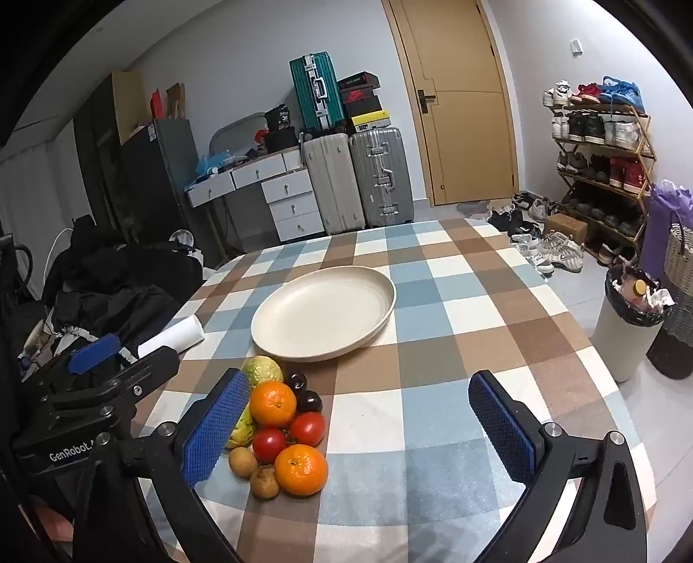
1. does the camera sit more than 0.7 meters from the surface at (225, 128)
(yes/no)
Yes
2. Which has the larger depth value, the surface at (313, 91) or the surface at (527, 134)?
surface at (527, 134)
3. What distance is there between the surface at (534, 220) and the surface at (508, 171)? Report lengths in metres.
0.79
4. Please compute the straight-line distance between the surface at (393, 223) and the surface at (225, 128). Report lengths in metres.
1.73
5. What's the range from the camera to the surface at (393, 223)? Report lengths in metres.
1.81
